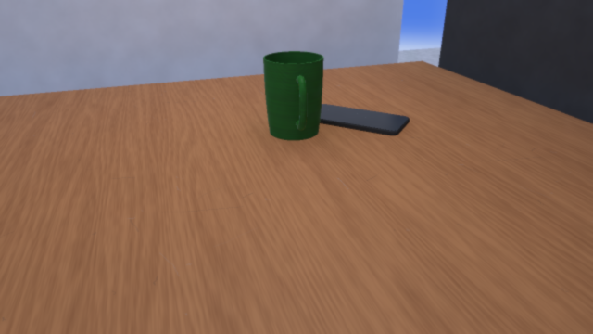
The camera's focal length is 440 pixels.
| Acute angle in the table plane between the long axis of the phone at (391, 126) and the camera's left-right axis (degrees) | 28 |
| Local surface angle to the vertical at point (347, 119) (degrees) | 88 |
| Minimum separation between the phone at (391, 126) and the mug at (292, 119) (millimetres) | 10 |
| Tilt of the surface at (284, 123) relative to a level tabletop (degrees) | 85 |
